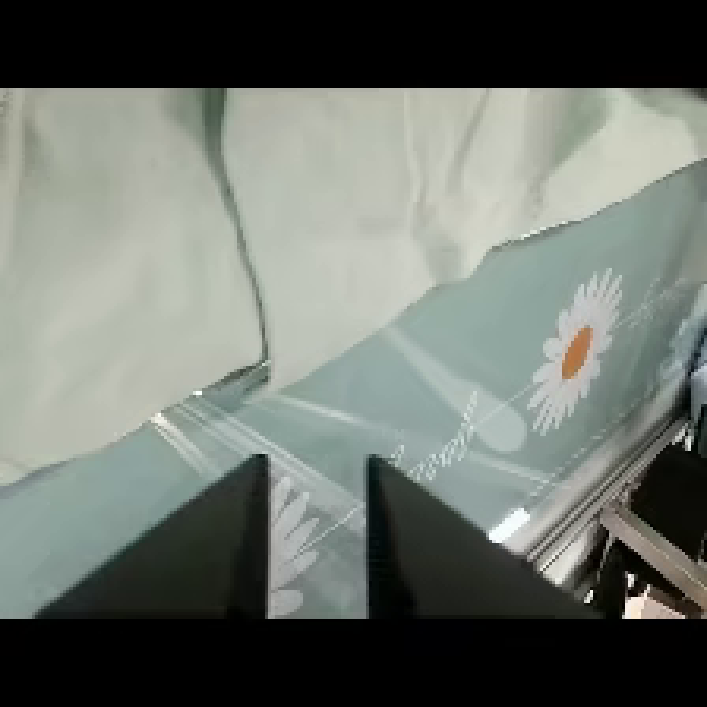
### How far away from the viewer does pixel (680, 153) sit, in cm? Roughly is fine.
52cm

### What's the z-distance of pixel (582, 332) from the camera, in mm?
516mm

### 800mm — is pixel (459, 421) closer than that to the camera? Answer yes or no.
Yes

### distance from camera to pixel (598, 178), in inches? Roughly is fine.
17in

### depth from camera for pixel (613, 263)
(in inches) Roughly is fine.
20in

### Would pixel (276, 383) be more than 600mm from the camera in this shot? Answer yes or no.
No

